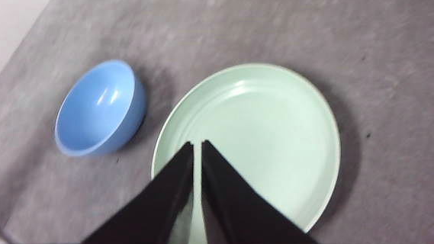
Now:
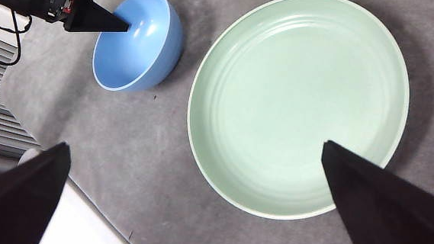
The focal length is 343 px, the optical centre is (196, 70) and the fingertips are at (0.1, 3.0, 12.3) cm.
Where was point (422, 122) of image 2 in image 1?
[352, 167]
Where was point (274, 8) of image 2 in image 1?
[225, 77]
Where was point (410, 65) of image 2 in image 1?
[339, 120]
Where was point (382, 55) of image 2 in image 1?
[315, 113]
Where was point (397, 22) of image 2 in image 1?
[325, 86]
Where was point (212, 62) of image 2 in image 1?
[174, 124]
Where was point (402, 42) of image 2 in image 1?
[331, 101]
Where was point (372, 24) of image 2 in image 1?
[306, 88]
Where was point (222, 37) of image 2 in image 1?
[181, 102]
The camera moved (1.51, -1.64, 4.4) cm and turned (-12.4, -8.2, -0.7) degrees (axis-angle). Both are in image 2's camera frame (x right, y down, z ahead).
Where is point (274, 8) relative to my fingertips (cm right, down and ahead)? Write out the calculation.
In image 1: (225, 77)
Lens distortion: small
Without the rotation = (225, 77) rotated by (12.4, 8.2, 0.7) degrees = (277, 2)
Disparity in y = 2 - 8 = -6 px, too small to triangulate
Depth ≈ 34.0 cm
Right of the camera = (x - centre x) · depth / focal length = (274 - 196) · 34.0 / 343 = 7.7 cm
Down from the camera = (y - centre y) · depth / focal length = (8 - 70) · 34.0 / 343 = -6.1 cm
Offset = (right, down, depth) - fingertips = (7.7, -6.1, 34.0) - (0.1, 3.0, 12.3) = (7.6, -9.1, 21.7) cm
Is that point where the fingertips would close? no
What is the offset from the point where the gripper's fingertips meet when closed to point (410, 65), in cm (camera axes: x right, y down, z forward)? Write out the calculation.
In image 1: (339, 120)
Lens distortion: small
Without the rotation = (339, 120) rotated by (12.4, 8.2, 0.7) degrees = (399, 48)
Disparity in y = 48 - 65 = -17 px
Pixels from centre = 48 - 70 = -22 px
Depth = (focal length · move down - pixels from centre · move ahead) / disparity = (343 · (-1.64) - (-22) · 4.4) / (-17) = (-562.52 - (-96.8)) / (-17) = -465.72 / (-17) = 27.4 cm
Right of the camera = (x - centre x) · depth / focal length = (410 - 196) · 27.4 / 343 = 17.1 cm
Down from the camera = (y - centre y) · depth / focal length = (65 - 70) · 27.4 / 343 = -0.4 cm
Offset = (right, down, depth) - fingertips = (17.1, -0.4, 27.4) - (0.1, 3.0, 12.3) = (17.0, -3.4, 15.1) cm
Is that point where the fingertips would close? no
